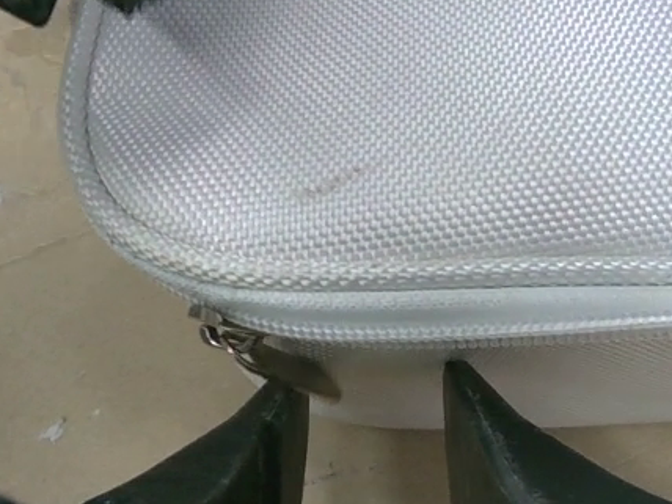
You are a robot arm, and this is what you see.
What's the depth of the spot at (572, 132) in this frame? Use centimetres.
10.8 cm.

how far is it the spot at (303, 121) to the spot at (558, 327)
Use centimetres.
5.3 cm.

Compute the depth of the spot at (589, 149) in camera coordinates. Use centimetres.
10.6 cm.

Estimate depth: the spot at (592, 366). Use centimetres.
13.3 cm.

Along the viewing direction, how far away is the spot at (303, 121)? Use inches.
4.6 in.

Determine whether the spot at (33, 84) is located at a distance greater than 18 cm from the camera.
Yes.

